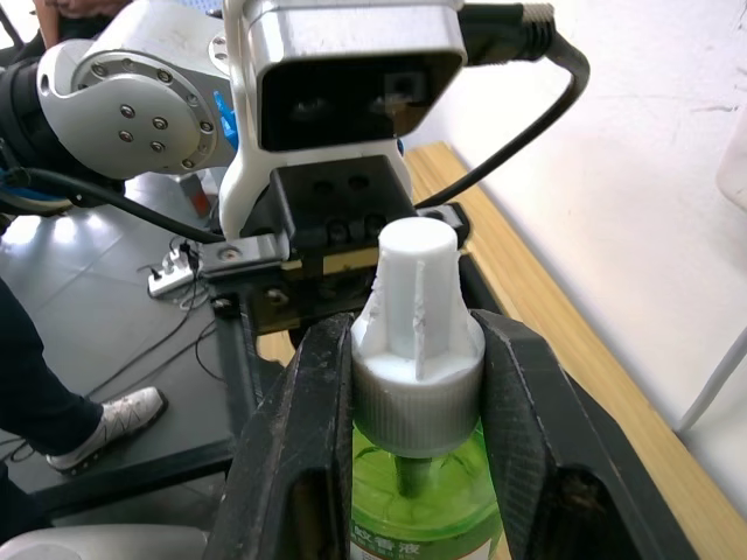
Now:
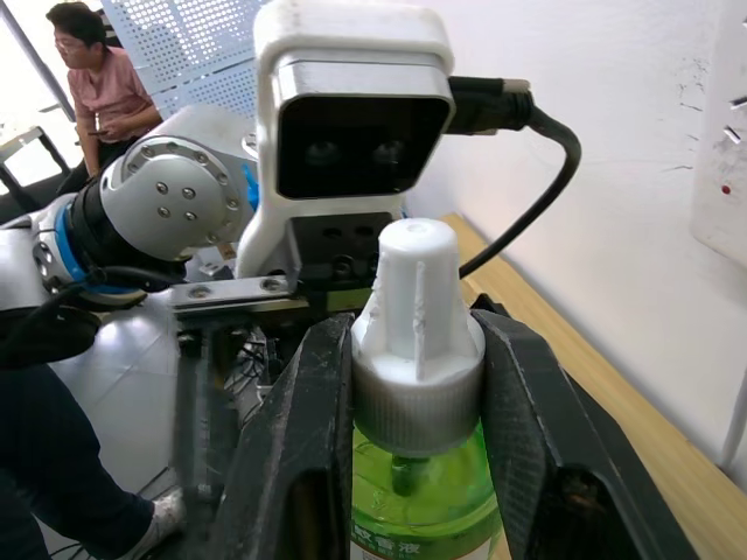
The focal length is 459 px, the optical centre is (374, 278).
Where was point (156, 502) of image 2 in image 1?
[106, 405]
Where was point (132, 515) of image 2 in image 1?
[78, 415]
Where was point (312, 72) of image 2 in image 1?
moved
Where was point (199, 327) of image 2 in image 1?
moved
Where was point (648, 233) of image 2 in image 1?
[658, 184]
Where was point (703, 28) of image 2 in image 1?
out of view
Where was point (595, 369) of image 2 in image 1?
[568, 323]
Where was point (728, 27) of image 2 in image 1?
out of view
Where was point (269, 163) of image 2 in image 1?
moved
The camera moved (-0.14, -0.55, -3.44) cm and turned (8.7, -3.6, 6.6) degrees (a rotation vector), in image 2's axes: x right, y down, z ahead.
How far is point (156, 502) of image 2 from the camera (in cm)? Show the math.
Same point in image 1: (106, 405)
Lens distortion: small
Corrected for the turn = (106, 405) rotated by (-8.7, 3.6, -6.6) degrees = (149, 508)
Shift in x = 149 - 156 = -7 px, too small to triangulate
Depth ≈ 101.5 cm
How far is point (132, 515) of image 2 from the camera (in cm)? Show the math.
Same point in image 1: (78, 415)
Lens distortion: small
Corrected for the turn = (78, 415) rotated by (-8.7, 3.6, -6.6) degrees = (122, 521)
Shift in x = 122 - 132 = -10 px
Pixels from centre = 122 - 374 = -252 px
Depth = (focal length × move right - pixels from centre × move ahead) / shift = (459 × (-0.14) - (-252) × (-3.44)) / (-10) = (-64.26 - 866.88) / (-10) = -931.14 / (-10) = 93.1 cm
